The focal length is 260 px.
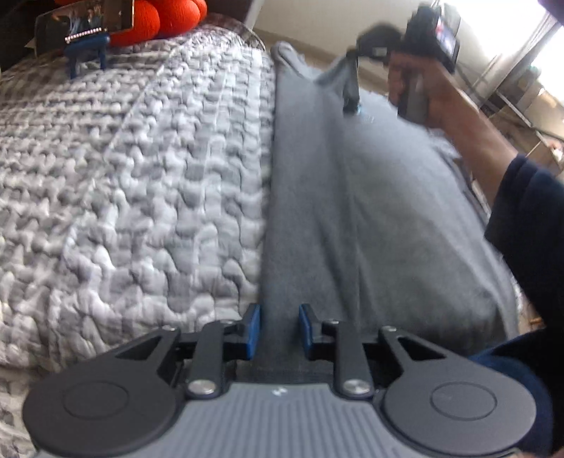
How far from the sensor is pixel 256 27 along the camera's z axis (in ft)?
5.037

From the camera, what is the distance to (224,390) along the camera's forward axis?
0.061 meters

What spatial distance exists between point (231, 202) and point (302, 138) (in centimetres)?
11.9

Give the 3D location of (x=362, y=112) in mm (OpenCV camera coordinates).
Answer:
(136, -222, 373)

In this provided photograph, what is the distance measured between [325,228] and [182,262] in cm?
11.2

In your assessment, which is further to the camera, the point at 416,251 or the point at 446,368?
the point at 416,251

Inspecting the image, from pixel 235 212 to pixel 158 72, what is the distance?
10.32 inches

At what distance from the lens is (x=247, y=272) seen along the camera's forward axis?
176mm

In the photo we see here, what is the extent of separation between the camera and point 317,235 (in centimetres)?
20.1

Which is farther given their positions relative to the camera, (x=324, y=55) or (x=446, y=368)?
(x=324, y=55)

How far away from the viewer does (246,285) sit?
17.1 centimetres

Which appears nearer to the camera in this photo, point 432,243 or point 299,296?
point 299,296

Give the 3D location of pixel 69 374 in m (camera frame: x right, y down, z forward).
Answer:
(-0.062, 0.038, 0.052)

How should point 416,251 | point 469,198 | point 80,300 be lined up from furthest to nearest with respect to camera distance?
1. point 469,198
2. point 416,251
3. point 80,300

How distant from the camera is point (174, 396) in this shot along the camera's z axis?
55 millimetres

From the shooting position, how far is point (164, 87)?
0.254 meters

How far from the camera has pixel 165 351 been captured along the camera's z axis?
7.6 centimetres

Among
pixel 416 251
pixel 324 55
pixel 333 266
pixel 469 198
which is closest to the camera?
pixel 333 266

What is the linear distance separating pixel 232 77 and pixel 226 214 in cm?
23.4

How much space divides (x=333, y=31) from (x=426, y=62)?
6.470 feet

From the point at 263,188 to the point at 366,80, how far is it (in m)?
2.234

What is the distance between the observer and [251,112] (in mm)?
269

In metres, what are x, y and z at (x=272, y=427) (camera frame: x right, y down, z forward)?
(-0.001, 0.039, 0.048)
